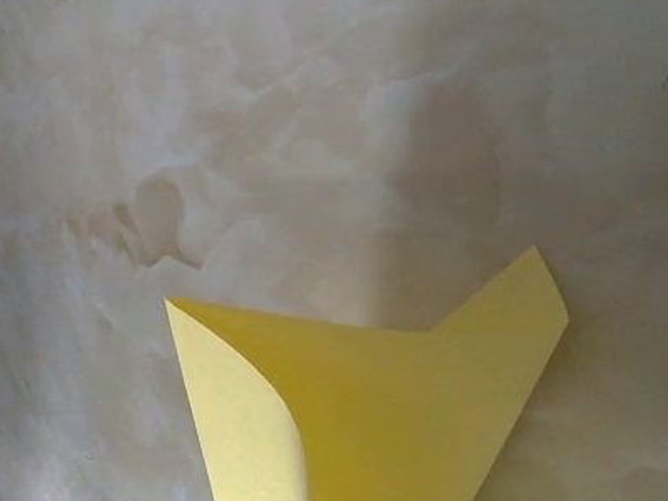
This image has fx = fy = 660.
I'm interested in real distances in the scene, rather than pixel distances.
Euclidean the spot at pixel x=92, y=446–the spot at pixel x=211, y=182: 15.1 cm
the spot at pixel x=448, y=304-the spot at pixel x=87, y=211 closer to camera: The spot at pixel x=448, y=304
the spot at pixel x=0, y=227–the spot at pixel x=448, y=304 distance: 22.9 cm
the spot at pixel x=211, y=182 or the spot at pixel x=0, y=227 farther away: The spot at pixel x=0, y=227
